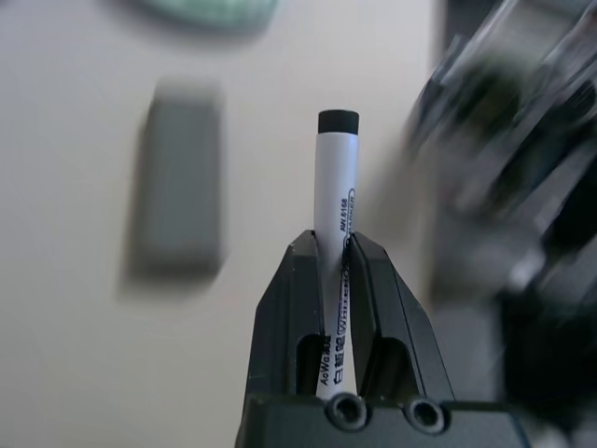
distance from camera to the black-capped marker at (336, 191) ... 12 cm
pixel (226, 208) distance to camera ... 30 cm
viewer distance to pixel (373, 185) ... 37 cm
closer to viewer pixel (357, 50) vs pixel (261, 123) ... pixel (261, 123)
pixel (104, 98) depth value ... 32 cm
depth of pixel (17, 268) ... 24 cm
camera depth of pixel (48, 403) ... 21 cm
